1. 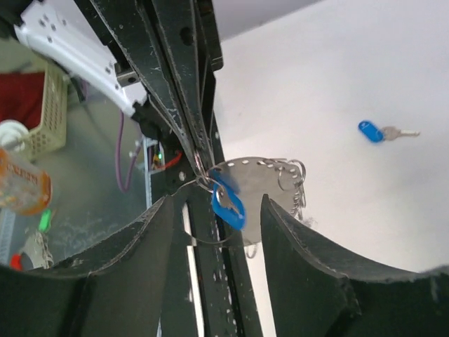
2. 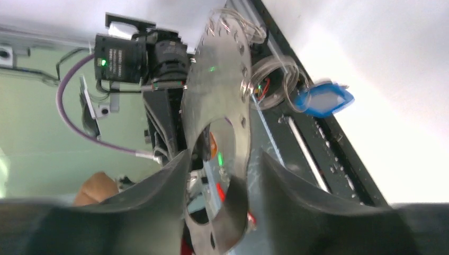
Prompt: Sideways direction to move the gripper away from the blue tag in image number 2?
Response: Left

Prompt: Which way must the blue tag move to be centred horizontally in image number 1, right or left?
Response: Left

